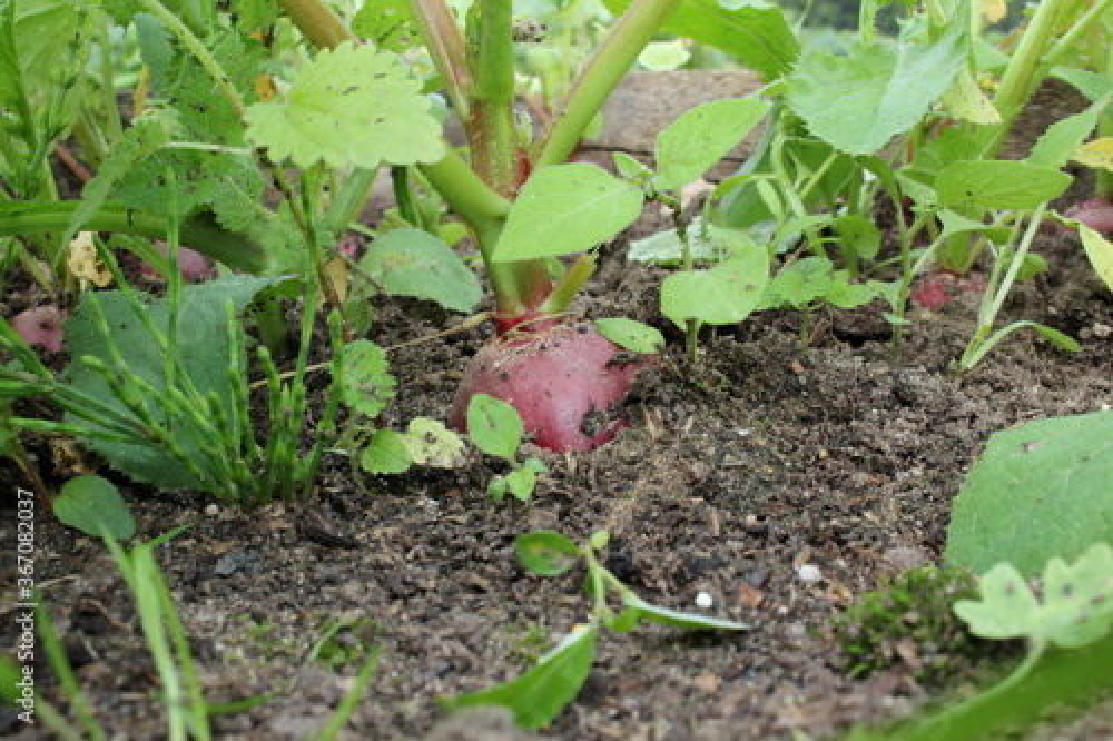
Input: Let me know the depth of the seedling leaf @ (348,114). Reply in plain English.
Output: Depth: 30.1 cm.
Input: Give me the direct distance from pixel (343,581) to the small seedling @ (579,639). Reply in plain English.
Output: 6.7 cm or so.
Input: Is the pink radish root @ (553,383) nearer the camera than the small seedling @ (579,639) is? Write 1 for yes and 0 for no.
Output: 0
Input: Estimate the distance between the camera and the green leaf @ (152,361). Reply in plain English.
Output: Close to 36.2 cm.
